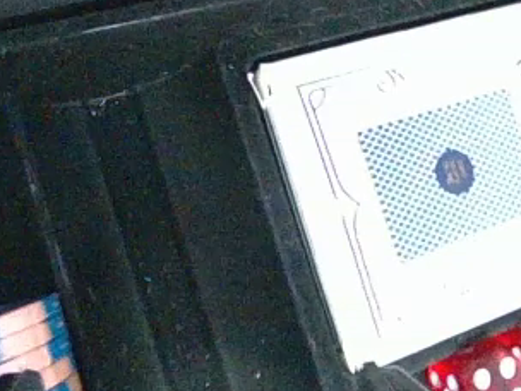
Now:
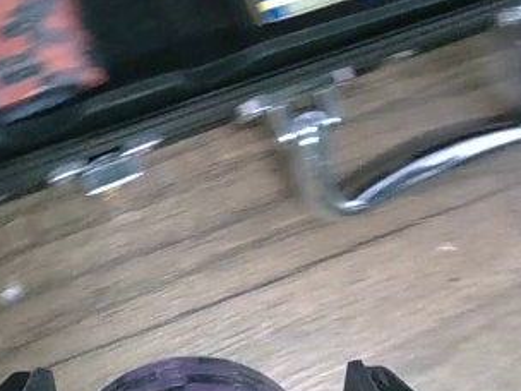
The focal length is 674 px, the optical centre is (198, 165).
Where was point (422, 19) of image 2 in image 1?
out of view
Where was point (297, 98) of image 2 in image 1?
out of view
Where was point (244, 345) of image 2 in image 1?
out of view
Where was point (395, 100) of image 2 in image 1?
out of view
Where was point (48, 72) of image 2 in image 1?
out of view
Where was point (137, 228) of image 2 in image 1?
out of view
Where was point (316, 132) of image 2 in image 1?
out of view
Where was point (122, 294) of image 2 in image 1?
out of view
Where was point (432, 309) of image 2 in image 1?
out of view
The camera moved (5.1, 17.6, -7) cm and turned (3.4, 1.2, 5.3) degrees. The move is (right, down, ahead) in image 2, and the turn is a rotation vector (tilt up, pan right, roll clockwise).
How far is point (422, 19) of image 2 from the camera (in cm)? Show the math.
In image 1: out of view, so can't triangulate
Depth ≈ 19.3 cm
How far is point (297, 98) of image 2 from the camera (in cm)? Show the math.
In image 1: out of view, so can't triangulate
Depth ≈ 18.0 cm
